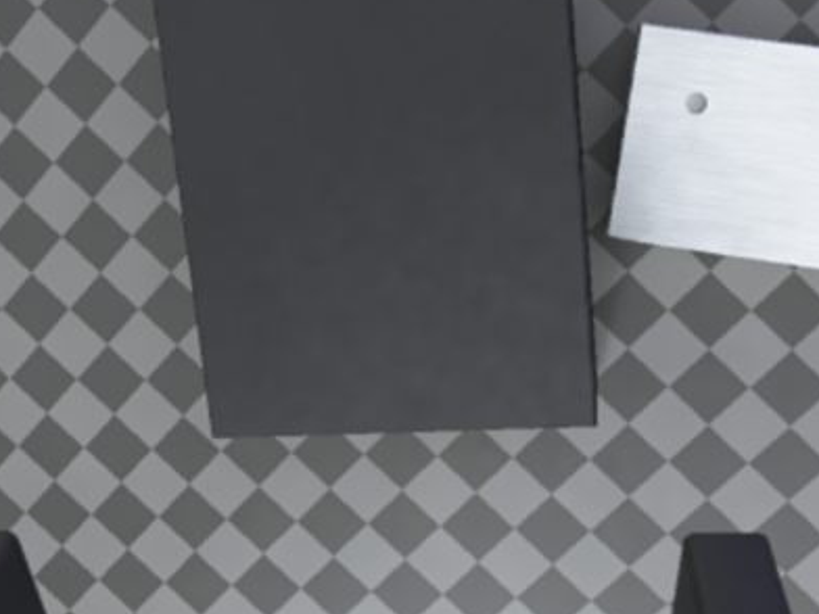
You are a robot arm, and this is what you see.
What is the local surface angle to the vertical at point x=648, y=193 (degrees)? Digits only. 90
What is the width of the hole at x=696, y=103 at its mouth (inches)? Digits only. 0.2
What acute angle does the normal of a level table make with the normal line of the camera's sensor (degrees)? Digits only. 18
